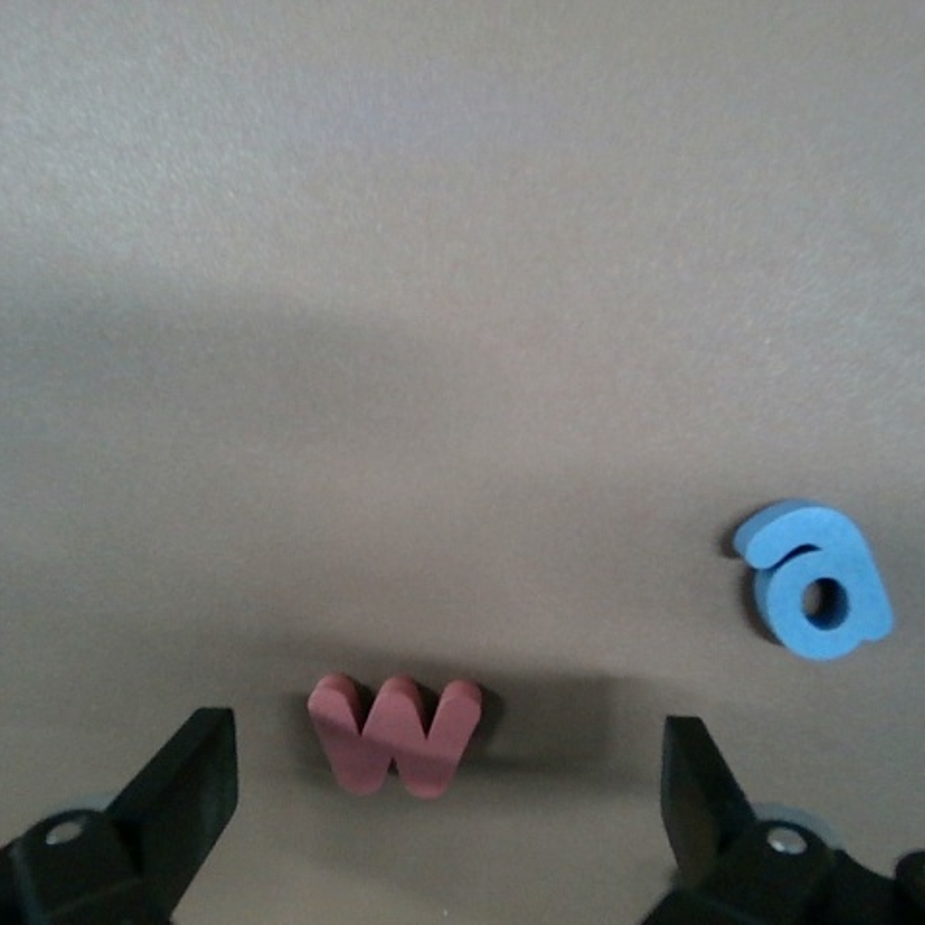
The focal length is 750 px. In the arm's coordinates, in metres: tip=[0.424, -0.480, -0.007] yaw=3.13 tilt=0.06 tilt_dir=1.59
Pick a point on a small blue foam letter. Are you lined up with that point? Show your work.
Small blue foam letter: pixel (802, 544)
Going straight down, the gripper lands at: (450, 753)
Offset right in the image ≈ 0.073 m
Offset up in the image ≈ 0.048 m
Image right, in the arm's axes = (cos(yaw), sin(yaw)) = (cos(3.13), sin(3.13)) = (-1.000, 0.012)
Image up, in the arm's axes = (-sin(yaw), cos(yaw)) = (-0.012, -1.000)
Move = offset right * image right + offset up * image up = 0.073 * (-1.000, 0.012) + 0.048 * (-0.012, -1.000) = (-0.074, -0.047) m
Target = tip + move = (0.424, -0.480) + (-0.074, -0.047) = (0.350, -0.527) m
Distance to move = sqrt((-0.074)^2 + (-0.047)^2) = 0.088 m
Lined up (within 0.02 m)? 0.088 >= 0.02, so no
